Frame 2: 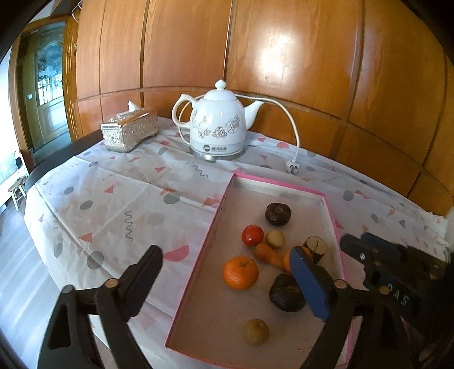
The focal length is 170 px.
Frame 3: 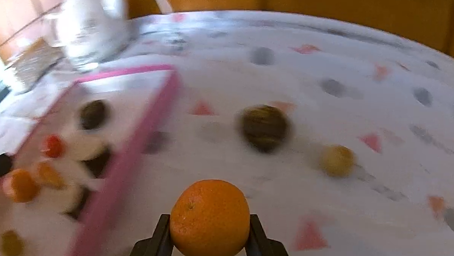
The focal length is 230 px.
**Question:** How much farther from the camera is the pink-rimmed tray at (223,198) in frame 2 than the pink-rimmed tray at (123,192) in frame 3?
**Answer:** 8.2 cm.

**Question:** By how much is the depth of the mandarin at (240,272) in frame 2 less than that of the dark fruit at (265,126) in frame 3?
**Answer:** 2.6 cm.

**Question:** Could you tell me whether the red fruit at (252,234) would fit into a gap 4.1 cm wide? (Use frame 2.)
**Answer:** Yes.

